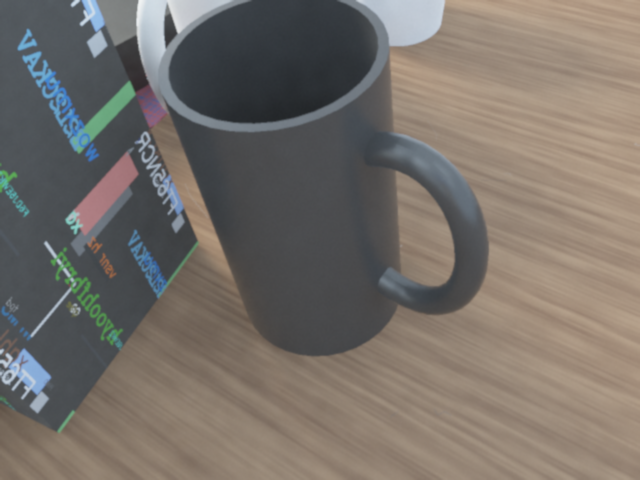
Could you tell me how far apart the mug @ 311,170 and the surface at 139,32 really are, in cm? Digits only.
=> 12.2
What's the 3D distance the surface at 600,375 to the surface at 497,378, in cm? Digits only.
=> 3.5
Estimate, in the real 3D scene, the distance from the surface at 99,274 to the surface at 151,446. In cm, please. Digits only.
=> 6.5
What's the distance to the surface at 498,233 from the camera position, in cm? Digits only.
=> 27.6
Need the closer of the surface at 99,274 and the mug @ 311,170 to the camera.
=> mug @ 311,170
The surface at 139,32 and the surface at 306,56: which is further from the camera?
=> surface at 139,32
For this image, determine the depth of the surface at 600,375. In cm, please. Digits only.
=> 23.1
